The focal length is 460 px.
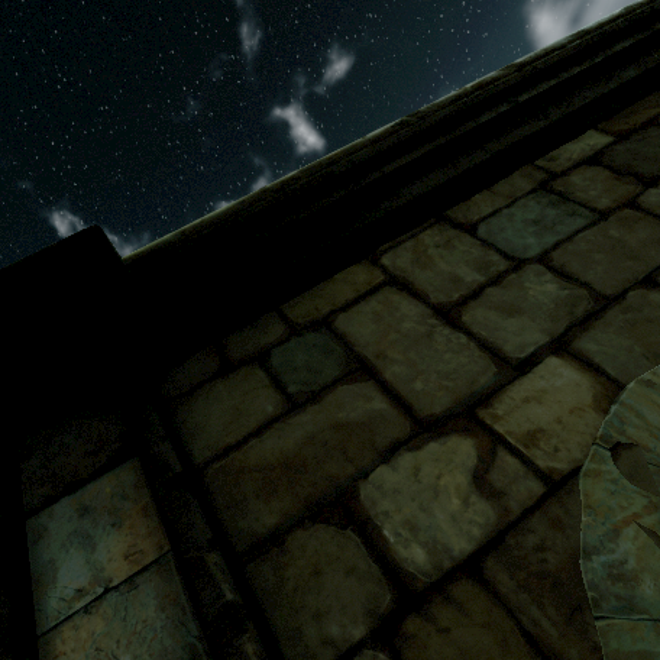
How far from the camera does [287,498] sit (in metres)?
1.27

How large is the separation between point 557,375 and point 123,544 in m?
1.25

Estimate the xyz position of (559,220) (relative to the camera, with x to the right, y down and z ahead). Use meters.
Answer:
(0.87, -0.42, 1.86)

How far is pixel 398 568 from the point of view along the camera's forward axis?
113 centimetres

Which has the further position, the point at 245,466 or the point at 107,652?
the point at 245,466

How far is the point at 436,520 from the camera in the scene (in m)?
1.19

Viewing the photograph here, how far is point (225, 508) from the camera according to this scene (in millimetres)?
1276

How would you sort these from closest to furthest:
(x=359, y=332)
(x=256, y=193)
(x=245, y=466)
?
(x=245, y=466), (x=359, y=332), (x=256, y=193)

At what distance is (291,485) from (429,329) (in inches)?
26.9

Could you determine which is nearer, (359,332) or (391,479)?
(391,479)

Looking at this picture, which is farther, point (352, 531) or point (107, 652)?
point (352, 531)

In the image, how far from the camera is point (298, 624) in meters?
1.08

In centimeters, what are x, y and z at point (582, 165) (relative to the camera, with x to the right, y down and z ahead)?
(107, -70, 207)

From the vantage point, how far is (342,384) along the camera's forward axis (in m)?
1.49

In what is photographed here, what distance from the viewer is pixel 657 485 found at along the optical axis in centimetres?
118

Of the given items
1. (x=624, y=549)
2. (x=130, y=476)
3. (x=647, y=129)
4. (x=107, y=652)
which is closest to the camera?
(x=107, y=652)

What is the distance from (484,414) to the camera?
1.37m

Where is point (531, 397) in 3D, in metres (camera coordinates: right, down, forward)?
(0.56, 0.19, 1.38)

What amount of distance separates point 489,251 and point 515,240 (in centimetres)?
11

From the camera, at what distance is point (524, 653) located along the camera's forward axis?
100cm

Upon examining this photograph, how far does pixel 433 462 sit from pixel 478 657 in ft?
1.38

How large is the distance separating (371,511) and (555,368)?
2.25 feet

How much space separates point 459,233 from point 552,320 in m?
0.54
